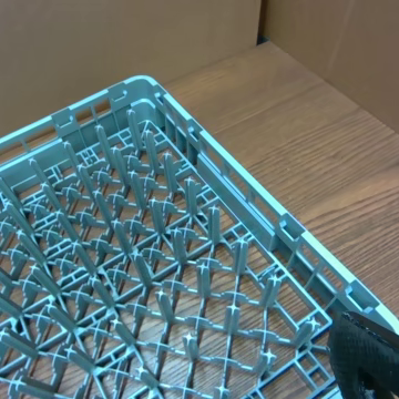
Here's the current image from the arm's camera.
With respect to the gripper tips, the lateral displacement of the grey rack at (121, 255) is 5.6 cm to the left.
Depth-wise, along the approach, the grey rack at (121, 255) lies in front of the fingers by 33.7 cm.
